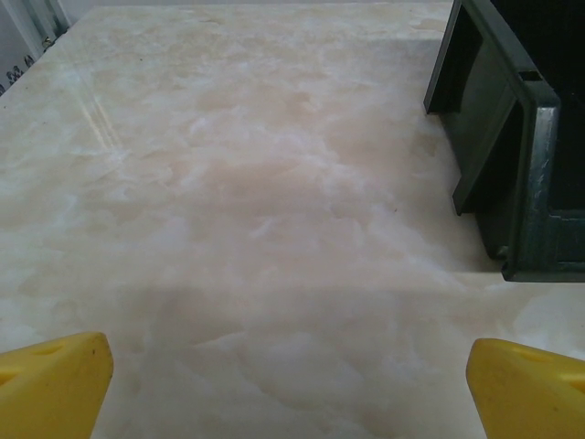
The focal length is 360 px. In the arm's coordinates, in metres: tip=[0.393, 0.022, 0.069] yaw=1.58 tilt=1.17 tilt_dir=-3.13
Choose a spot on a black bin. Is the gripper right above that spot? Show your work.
Black bin: at (506, 91)
Going straight down, the gripper lands at: (290, 411)
Error right in the picture ≈ 0.088 m
Error up in the picture ≈ 0.100 m
Picture right, in the arm's axes = (cos(yaw), sin(yaw)) = (cos(1.58), sin(1.58)) = (-0.009, 1.000)
Picture up, in the arm's axes = (-sin(yaw), cos(yaw)) = (-1.000, -0.009)
Move = error right × picture right + error up × picture up = 0.088 × (-0.009, 1.000) + 0.100 × (-1.000, -0.009) = (-0.101, 0.087) m
Goal = tip + move = (0.393, 0.022) + (-0.101, 0.087) = (0.292, 0.109) m
Distance to move = √((-0.101)² + 0.087²) = 0.133 m
Lined up (within 0.02 m)? 0.133 ≥ 0.02, so no
